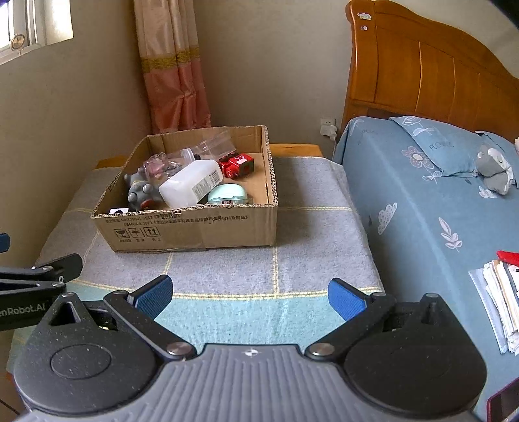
Toward the cardboard box seen at 200,226 in the image: is the wooden headboard seen at 415,65 moved up or down? down
Which direction in the image, down or up, should the plush toy seen at 143,197 be moved toward the wooden headboard seen at 415,65? up
Which way across the photo must the wooden headboard seen at 415,65 be dragged so that it reaches the white plastic bottle seen at 182,191? Answer right or left. left
Using the wooden headboard seen at 415,65 as the anchor, say whether the plush toy seen at 143,197 is right or left of it in the image. left
To get to the cardboard box seen at 200,226 in this view, which way must the wooden headboard seen at 415,65 slide, left or right? left
Destination is the wooden headboard seen at 415,65. Moving the plush toy seen at 143,197 there: closer to the camera or farther from the camera? farther
Is the white plastic bottle seen at 182,191 down or up from the wooden headboard seen at 415,65, going by the image? down
Camera-relative depth: does the wooden headboard seen at 415,65 move closer or farther to get to the cardboard box seen at 200,226? closer
